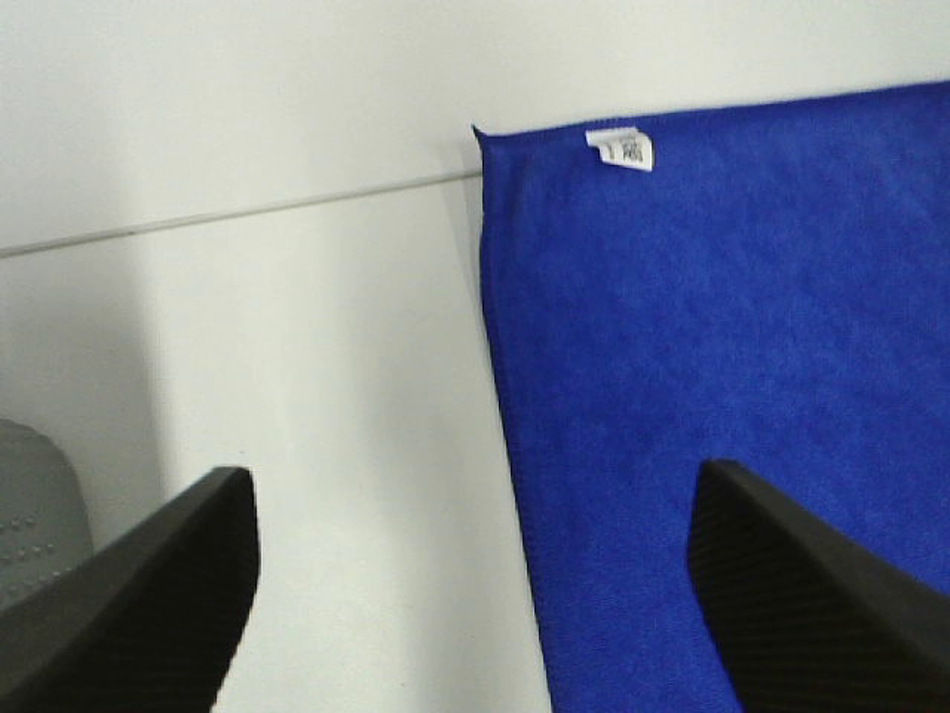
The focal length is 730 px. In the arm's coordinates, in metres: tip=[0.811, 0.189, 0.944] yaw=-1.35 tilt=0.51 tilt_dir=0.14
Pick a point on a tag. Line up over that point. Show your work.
Tag: pixel (625, 147)
Going straight down, the gripper lands at: (439, 460)
Offset right in the image: about 0.088 m
Offset up in the image: about 0.153 m
Image right, in the arm's axes = (cos(yaw), sin(yaw)) = (cos(-1.35), sin(-1.35)) = (0.219, -0.976)
Image up, in the arm's axes = (-sin(yaw), cos(yaw)) = (0.976, 0.219)
Move = offset right * image right + offset up * image up = 0.088 * (0.219, -0.976) + 0.153 * (0.976, 0.219) = (0.169, -0.052) m
New position = tip + move = (0.811, 0.189) + (0.169, -0.052) = (0.980, 0.137) m
Distance to move = sqrt(0.169^2 + (-0.052)^2) = 0.177 m
Lined up already (within 0.02 m)? 0.177 >= 0.02, so no
